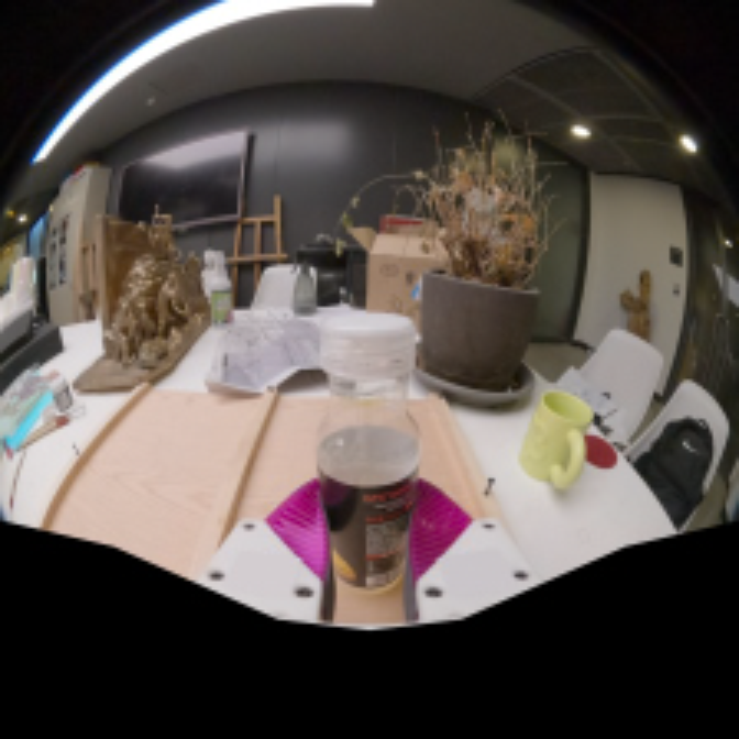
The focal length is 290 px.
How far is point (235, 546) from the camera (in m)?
0.076
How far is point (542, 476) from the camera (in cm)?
30.3
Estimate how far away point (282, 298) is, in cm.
174.6
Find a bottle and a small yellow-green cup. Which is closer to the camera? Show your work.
Bottle: pixel (367, 440), depth ≈ 10.0 cm
Small yellow-green cup: pixel (552, 450), depth ≈ 28.7 cm
Comparison: 10.0 < 28.7
Answer: bottle
